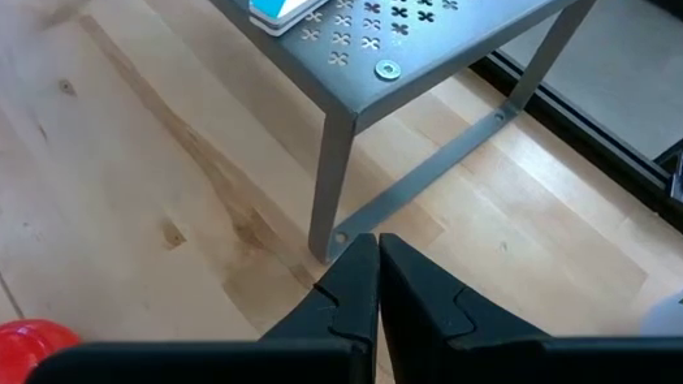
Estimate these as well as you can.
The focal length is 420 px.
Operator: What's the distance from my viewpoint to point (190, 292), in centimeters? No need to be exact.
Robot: About 24 cm.
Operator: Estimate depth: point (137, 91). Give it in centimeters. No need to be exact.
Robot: About 31 cm.
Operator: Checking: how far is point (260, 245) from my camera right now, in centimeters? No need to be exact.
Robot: About 26 cm.
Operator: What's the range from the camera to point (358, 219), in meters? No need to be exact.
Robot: About 0.27 m.
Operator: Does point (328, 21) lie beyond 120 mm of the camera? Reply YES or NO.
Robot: YES.
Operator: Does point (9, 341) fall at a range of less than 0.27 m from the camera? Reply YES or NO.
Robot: YES.
